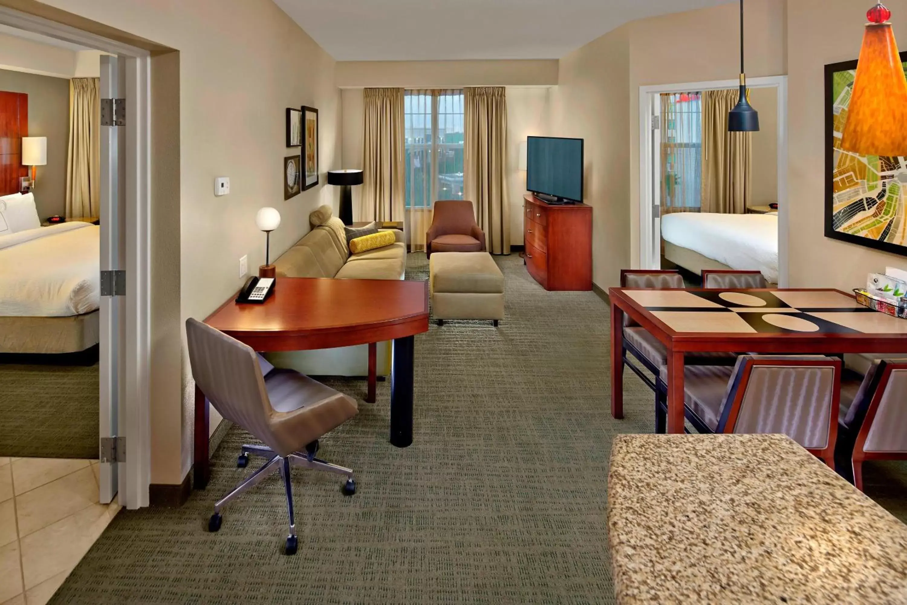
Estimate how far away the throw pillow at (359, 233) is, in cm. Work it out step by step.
Edge pixels: (345, 237), (375, 222)
True span across the line of sight ~ 38.0 cm
Apparent span = sqrt((375 - 345)**2 + (237 - 222)**2) = 34 px
Focal length ~ 610 px
Depth = focal length * true span / apparent span = 610 * 38.0 / 34 = 681.8 cm
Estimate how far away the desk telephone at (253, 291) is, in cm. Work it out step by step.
Edge pixels: (236, 301), (275, 278)
True span across the line of sight ~ 23.3 cm
Apparent span = sqrt((275 - 236)**2 + (301 - 278)**2) = 45 px
Depth = focal length * true span / apparent span = 610 * 23.3 / 45 = 315.8 cm
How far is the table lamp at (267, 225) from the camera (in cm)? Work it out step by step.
Edge pixels: (268, 207), (268, 278)
True span across the line of sight ~ 39.5 cm
Apparent span = 278 - 207 = 71 px
Depth = focal length * true span / apparent span = 610 * 39.5 / 71 = 339.4 cm
